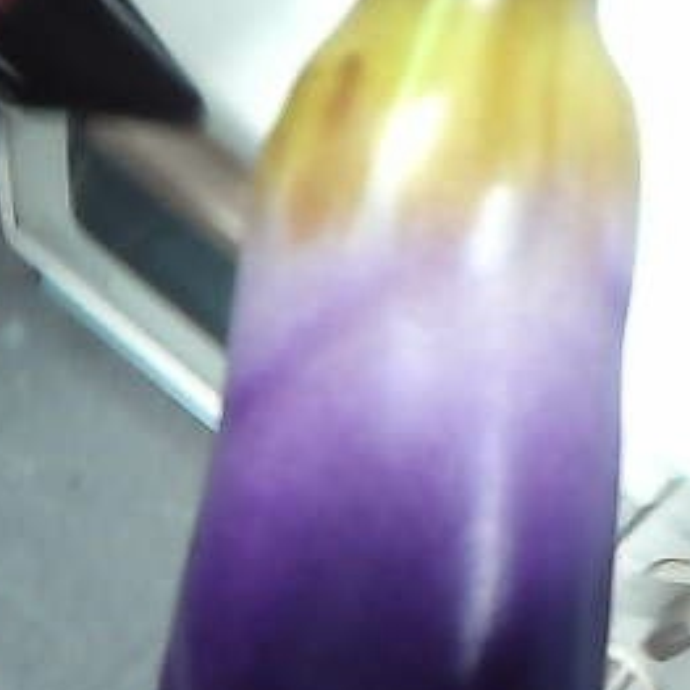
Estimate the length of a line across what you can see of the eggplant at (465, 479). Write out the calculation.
Real span ≈ 3.2 cm
Edge pixels: (212, 467), (618, 487)
Span in pixels = √((618 - 212)² + (487 - 467)²) = 406 px
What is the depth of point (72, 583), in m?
0.504
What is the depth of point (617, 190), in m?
0.094
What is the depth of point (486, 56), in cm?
9.0
